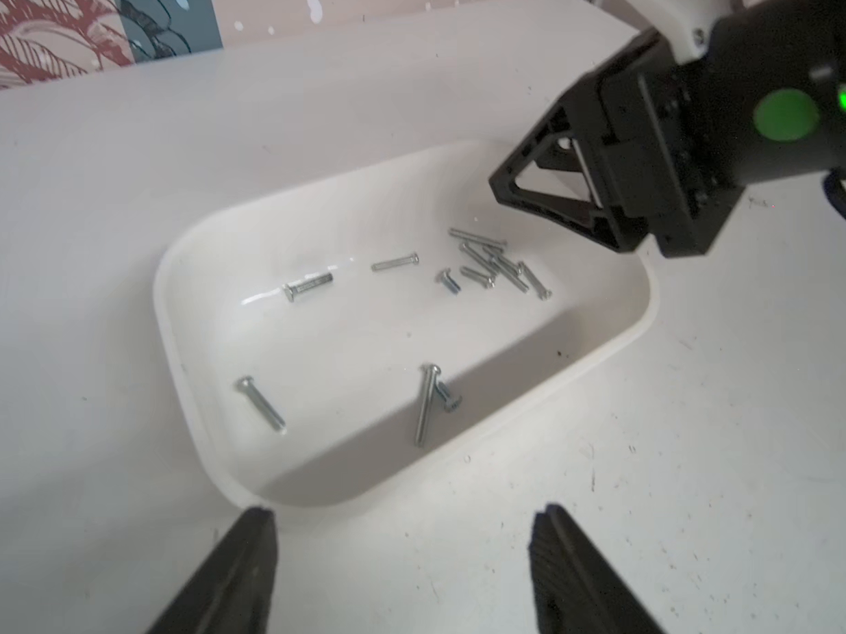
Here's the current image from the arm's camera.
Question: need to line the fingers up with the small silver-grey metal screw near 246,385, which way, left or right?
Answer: left

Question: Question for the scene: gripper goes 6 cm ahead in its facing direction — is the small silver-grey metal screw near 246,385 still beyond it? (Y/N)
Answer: Y

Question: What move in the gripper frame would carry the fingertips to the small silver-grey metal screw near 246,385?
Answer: left: 8.8 cm / down: 8.3 cm / forward: 13.5 cm

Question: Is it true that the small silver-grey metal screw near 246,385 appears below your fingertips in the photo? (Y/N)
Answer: N

